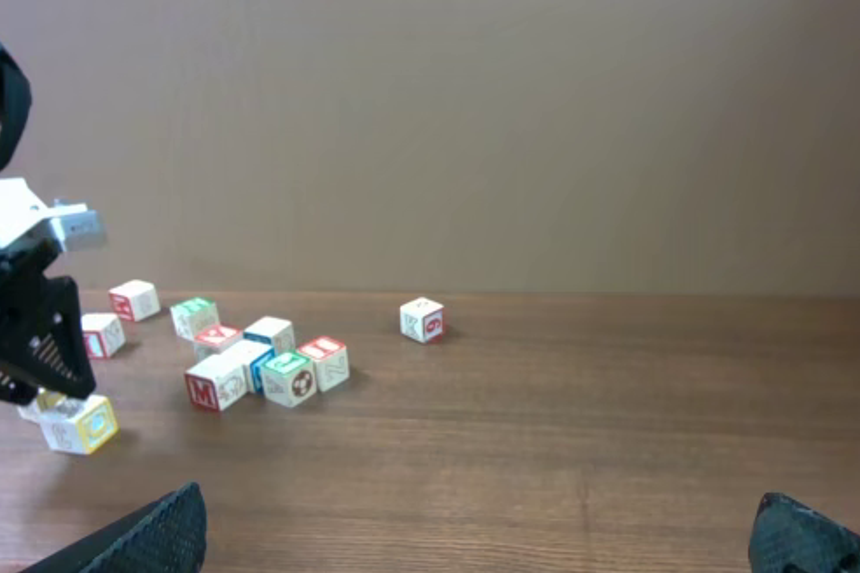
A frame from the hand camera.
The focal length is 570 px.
Query: To keep the yellow-sided cube seen at x=77, y=425 from colliding with the pale wooden cube seen at x=322, y=350, which sideways direction in the image should it not be moved, left or right?
Options: left | right
Result: right
Query: If you trim the photo inward from its left edge, which gets cut off first, the yellow-sided cube seen at x=77, y=425 or the pale wooden cube seen at x=322, y=350?
Options: the yellow-sided cube | the pale wooden cube
Result: the yellow-sided cube
Query: A crop window starts centred on the image; to move it farther from the red drawing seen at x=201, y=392, should it slide right or left?
Options: right | left
Result: right
Query: To set a sponge in the same half of the image as the red drawing, should the robot put it in the left or right half?
Options: left | right
Result: left
